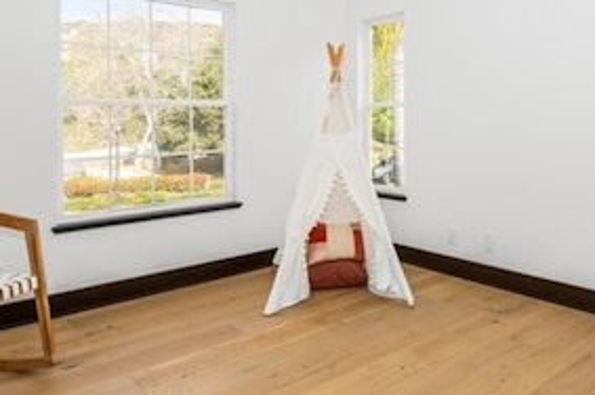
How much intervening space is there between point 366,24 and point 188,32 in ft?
5.14

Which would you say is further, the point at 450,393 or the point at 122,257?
the point at 122,257

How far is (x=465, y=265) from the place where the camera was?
3973mm

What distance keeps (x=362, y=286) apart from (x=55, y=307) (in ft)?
6.20

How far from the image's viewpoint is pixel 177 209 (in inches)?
163

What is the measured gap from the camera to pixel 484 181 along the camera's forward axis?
379 centimetres

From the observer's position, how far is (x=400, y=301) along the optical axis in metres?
3.61

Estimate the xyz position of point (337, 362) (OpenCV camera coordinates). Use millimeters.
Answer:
(228, 786, 2835)

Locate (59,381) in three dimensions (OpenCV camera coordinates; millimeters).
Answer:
(-1031, 799, 2853)

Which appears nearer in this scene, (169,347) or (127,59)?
(169,347)

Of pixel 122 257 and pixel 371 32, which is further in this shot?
pixel 371 32

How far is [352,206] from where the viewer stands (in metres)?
4.12

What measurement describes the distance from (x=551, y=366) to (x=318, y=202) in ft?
5.68

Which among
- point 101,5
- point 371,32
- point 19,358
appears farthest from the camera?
point 371,32

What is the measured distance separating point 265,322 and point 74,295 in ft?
3.97

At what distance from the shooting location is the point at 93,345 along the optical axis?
3.23 m

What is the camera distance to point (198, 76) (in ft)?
13.8

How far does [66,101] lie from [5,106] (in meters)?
0.35

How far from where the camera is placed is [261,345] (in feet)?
10.2

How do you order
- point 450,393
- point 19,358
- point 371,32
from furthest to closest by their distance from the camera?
1. point 371,32
2. point 19,358
3. point 450,393

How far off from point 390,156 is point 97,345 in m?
2.56

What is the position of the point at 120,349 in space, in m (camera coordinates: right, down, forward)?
(-0.86, 0.75, 3.15)

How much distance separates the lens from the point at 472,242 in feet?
12.9
